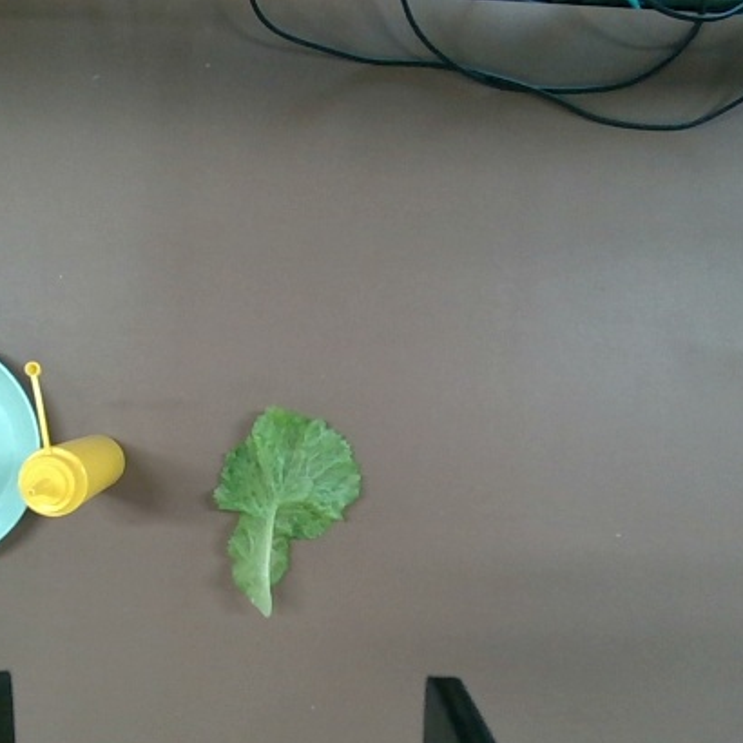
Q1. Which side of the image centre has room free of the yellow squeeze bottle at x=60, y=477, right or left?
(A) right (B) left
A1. (A) right

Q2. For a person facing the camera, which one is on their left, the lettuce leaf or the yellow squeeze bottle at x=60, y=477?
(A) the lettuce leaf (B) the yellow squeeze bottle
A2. (A) the lettuce leaf

